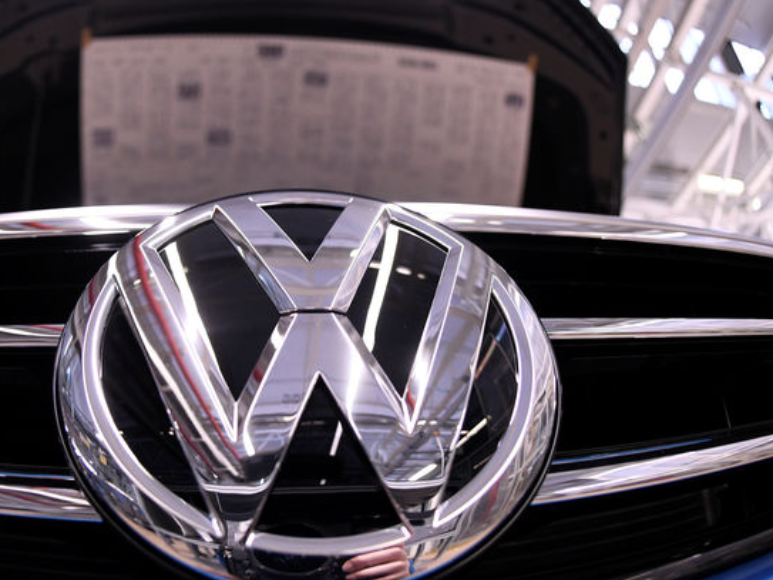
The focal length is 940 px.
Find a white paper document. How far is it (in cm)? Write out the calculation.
Pixel: (299, 120)
Edge pixels: (81, 116), (530, 124)
Size in the image = √((530 - 81)² + (124 - 116)²) = 449 px
Physical size ≈ 85.0 cm
Depth = focal length × physical size / size in the image = 940 × 85.0 / 449 = 178.0 cm
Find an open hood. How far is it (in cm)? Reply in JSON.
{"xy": [251, 17], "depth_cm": 178.9}
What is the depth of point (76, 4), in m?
1.745
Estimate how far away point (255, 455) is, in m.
0.775
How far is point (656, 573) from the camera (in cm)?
84.9
